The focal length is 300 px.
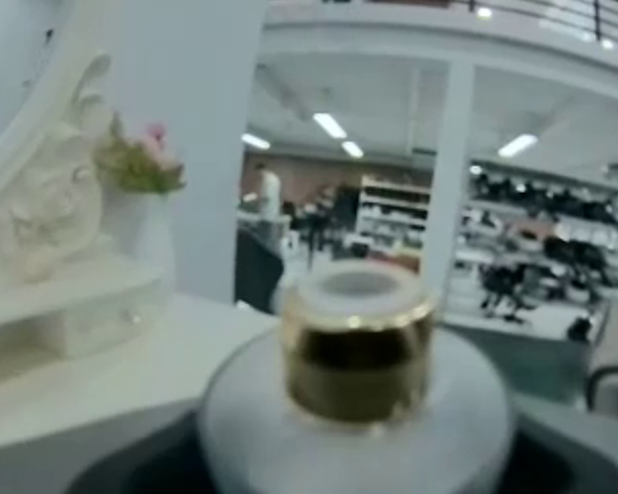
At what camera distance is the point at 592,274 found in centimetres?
217.5

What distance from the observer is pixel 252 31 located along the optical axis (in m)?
0.849

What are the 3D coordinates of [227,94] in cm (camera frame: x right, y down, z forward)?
(-23.7, -43.2, 81.3)

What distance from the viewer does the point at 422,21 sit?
7.202 ft

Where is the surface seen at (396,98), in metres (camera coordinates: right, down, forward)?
(1.050, -1.864, 3.461)

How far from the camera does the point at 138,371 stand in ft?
1.123

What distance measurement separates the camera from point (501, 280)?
8.369ft

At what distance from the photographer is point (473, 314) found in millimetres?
3019

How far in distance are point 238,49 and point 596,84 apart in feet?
10.032

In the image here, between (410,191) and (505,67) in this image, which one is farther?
(410,191)

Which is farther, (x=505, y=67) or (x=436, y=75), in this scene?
(x=436, y=75)

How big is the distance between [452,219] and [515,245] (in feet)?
2.284

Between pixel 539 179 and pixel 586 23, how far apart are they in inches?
69.62

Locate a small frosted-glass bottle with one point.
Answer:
(353,484)

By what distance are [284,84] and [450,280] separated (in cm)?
307.7

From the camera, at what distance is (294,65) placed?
3.010m

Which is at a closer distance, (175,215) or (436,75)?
(175,215)

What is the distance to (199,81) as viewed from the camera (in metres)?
0.678
